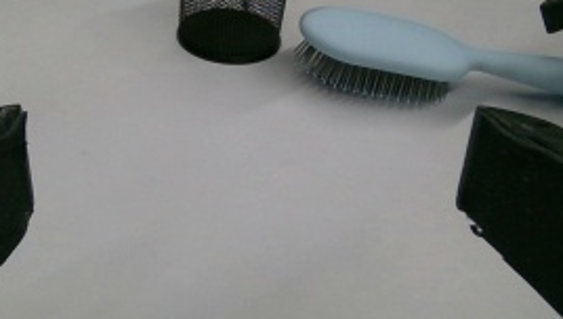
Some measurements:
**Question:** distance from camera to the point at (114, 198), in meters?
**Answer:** 0.222 m

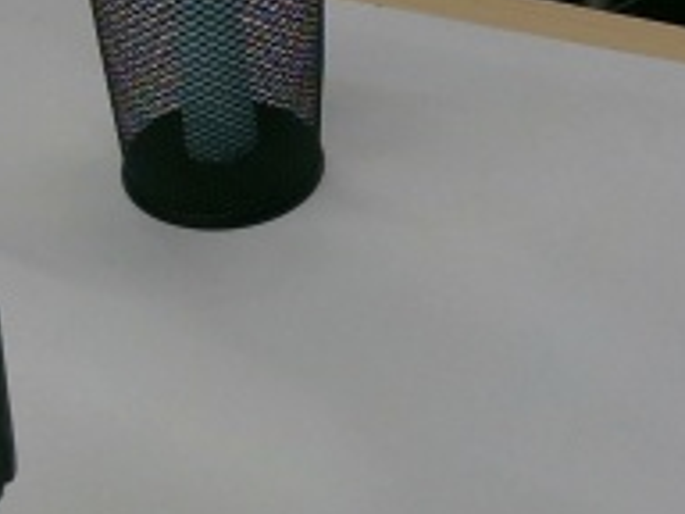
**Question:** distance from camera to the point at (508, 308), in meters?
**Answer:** 0.264 m

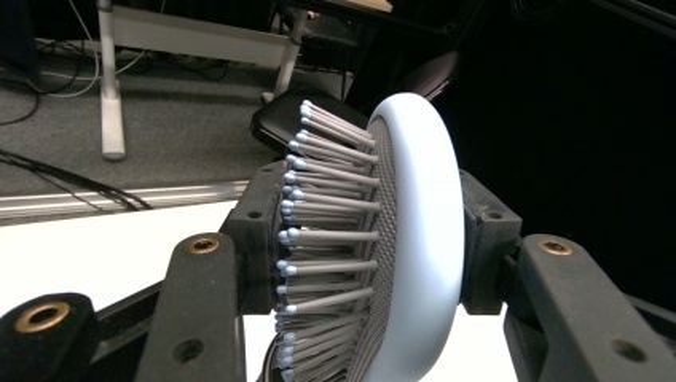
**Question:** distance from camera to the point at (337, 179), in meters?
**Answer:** 0.095 m

